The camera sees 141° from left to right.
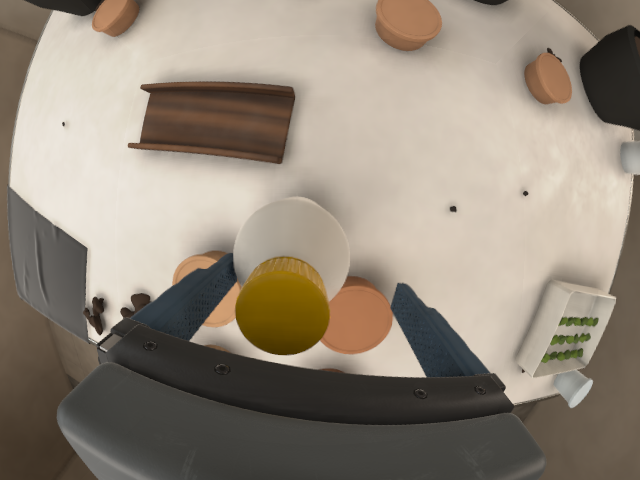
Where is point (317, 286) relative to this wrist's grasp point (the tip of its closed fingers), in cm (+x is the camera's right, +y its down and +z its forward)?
(0.2, -1.7, -10.9)

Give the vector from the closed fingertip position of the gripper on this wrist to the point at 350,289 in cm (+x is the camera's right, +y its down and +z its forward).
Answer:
(4.0, 2.6, 10.9)

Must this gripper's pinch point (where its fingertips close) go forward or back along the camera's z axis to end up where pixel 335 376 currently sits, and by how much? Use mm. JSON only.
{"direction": "back", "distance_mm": 135}

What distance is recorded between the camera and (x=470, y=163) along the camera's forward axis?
0.34m

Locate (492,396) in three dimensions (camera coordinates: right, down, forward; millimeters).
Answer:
(58, 52, 63)

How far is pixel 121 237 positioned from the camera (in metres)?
0.36

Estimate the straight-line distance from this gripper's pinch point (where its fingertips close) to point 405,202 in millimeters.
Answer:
207

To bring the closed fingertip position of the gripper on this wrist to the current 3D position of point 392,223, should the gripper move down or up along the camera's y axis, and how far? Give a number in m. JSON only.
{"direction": "up", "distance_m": 0.058}

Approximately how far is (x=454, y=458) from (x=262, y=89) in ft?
1.18

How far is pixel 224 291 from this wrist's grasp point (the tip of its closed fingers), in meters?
0.07

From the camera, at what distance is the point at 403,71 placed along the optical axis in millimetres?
309

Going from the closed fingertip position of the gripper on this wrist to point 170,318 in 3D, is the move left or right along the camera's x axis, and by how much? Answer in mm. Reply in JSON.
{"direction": "left", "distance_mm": 62}

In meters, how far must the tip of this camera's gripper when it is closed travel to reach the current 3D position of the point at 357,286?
0.12

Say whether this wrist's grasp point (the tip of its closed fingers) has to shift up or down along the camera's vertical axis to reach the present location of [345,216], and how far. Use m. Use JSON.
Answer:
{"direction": "up", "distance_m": 0.067}

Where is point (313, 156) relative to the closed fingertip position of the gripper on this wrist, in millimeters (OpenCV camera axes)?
(-6, -146, 132)

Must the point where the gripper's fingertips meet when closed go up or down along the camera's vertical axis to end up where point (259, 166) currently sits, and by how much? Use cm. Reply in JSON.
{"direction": "up", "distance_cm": 13.5}

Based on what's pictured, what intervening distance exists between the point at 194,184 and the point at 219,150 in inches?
3.12

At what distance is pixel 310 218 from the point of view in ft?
0.53

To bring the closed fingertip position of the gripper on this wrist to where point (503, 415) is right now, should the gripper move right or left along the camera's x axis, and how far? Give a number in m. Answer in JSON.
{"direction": "right", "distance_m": 0.059}

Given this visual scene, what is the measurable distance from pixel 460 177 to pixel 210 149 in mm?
350
